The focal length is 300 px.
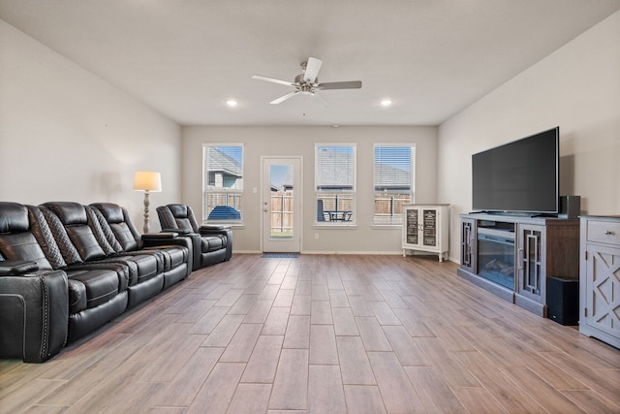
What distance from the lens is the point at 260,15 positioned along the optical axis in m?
2.60

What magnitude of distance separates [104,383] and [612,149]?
4215 millimetres

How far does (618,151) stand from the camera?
100 inches

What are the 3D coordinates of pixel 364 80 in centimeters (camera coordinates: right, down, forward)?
(73, -167, 394)

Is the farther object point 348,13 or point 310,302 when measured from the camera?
point 310,302

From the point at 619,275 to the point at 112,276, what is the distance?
3900mm

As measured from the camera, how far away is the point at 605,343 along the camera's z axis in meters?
2.22

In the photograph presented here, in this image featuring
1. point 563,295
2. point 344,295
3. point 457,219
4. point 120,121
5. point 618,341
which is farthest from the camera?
point 457,219

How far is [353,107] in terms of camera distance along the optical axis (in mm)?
5012

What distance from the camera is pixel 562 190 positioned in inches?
123

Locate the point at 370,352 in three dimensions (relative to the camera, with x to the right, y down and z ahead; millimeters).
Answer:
(422, 1012, 2066)

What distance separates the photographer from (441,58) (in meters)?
3.33

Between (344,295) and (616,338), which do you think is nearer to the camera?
(616,338)

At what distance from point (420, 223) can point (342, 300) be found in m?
3.16

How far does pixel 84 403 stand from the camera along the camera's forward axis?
1.52m

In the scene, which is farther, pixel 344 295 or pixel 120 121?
pixel 120 121

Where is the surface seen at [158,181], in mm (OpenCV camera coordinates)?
(-2314, -384, 4527)

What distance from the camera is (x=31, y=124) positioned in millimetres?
3025

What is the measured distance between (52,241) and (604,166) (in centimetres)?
506

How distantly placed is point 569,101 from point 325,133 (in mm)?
4039

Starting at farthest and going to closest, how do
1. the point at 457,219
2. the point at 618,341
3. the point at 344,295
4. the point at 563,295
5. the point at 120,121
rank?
the point at 457,219 > the point at 120,121 > the point at 344,295 > the point at 563,295 > the point at 618,341

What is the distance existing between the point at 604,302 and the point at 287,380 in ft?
7.87

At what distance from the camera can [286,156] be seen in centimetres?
631
